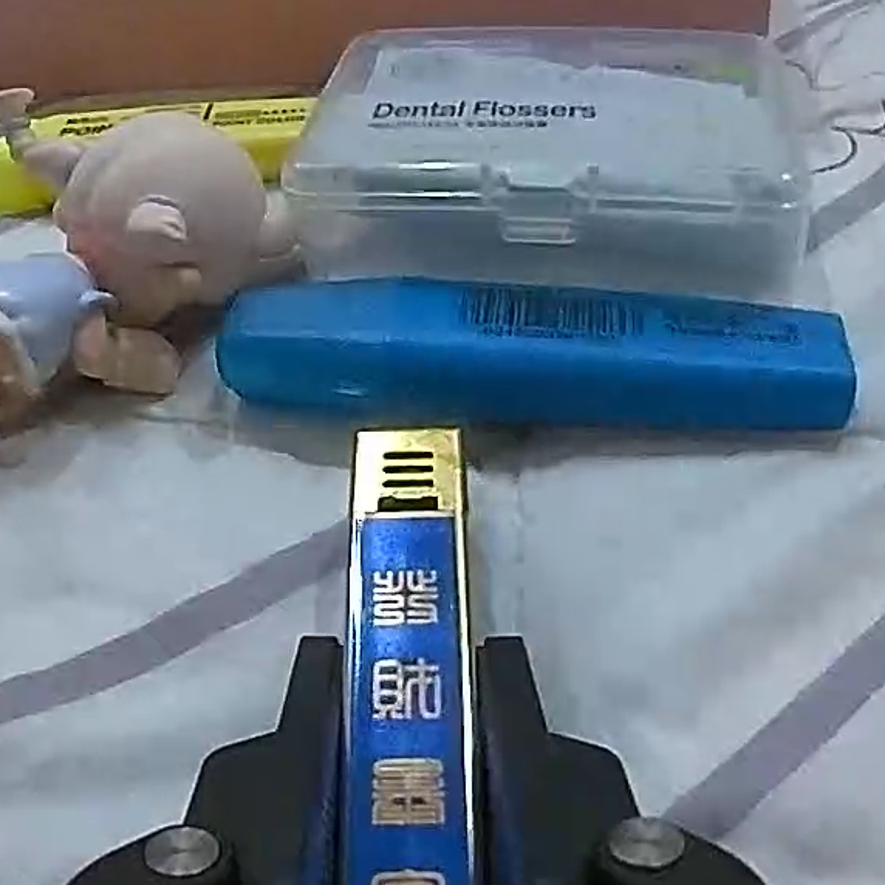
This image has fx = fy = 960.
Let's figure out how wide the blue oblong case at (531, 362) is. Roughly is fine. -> ~23 millimeters
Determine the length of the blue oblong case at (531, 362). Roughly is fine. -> ~101 millimeters
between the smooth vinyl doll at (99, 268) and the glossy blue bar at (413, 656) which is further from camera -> the smooth vinyl doll
